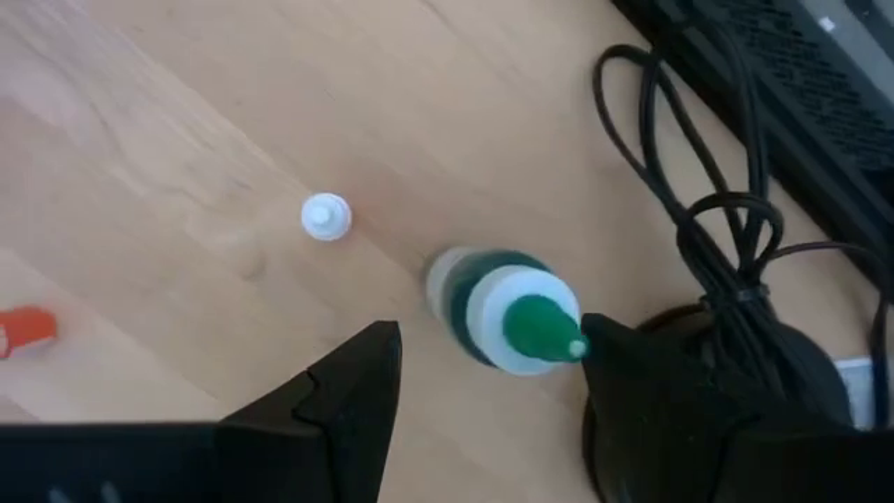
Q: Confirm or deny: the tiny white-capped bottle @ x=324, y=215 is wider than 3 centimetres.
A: nope
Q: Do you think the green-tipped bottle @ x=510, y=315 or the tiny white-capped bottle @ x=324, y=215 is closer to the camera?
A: the green-tipped bottle
